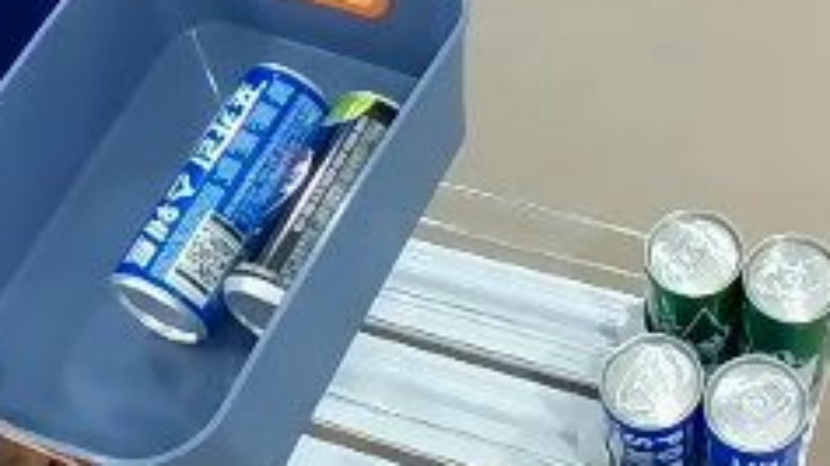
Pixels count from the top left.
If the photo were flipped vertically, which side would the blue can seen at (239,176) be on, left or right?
left
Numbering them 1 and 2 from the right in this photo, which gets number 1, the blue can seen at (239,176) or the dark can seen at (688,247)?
the dark can
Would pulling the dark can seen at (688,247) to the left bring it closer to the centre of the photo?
yes
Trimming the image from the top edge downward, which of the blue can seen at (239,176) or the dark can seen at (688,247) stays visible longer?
the dark can
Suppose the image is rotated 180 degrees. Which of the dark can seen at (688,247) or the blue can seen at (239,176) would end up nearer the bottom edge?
the blue can
